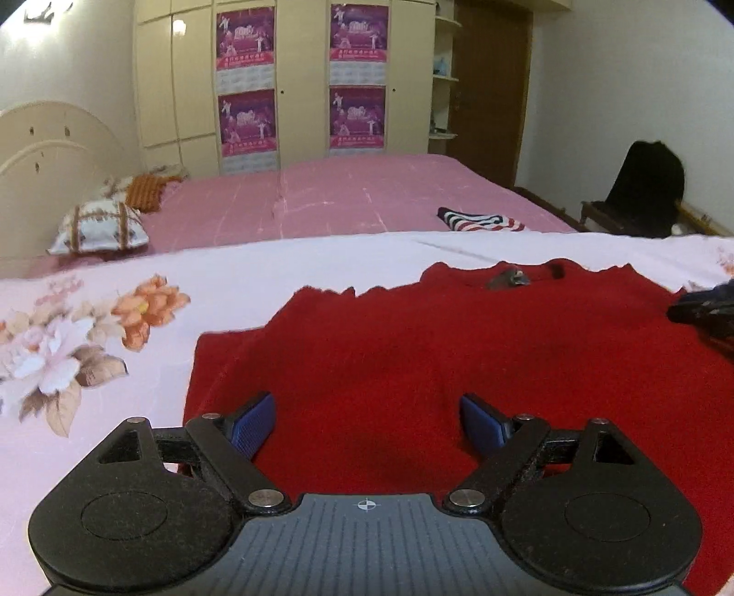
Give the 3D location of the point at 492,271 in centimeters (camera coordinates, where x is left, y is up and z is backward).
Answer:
(-9.4, 3.2, -24.0)

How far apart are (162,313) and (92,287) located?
0.11 meters

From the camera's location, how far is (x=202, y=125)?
5.876ft

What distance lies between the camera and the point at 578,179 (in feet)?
7.52

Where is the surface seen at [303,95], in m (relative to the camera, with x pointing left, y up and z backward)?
(0.387, 1.390, -1.834)

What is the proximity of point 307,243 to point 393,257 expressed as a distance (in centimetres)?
8.0

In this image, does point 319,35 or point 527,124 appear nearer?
point 319,35

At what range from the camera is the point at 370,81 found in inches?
73.05

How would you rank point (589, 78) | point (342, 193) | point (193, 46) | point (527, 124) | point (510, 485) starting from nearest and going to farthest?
1. point (510, 485)
2. point (342, 193)
3. point (193, 46)
4. point (589, 78)
5. point (527, 124)

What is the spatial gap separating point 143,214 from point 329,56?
147.7cm

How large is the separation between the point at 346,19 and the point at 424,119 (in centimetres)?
90.0

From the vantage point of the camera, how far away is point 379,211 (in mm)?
944

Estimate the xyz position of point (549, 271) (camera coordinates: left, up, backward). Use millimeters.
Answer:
(-147, 35, -245)

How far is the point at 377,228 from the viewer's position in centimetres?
84.6

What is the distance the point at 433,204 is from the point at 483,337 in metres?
0.94

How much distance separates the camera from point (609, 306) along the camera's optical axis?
0.594 ft

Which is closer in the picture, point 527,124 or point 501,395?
point 501,395

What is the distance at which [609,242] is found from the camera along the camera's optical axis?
1.089 feet

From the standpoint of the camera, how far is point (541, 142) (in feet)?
8.47

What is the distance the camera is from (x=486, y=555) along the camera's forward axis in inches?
1.80

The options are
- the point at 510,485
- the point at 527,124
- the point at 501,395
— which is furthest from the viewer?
the point at 527,124

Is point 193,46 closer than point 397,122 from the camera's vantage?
Yes
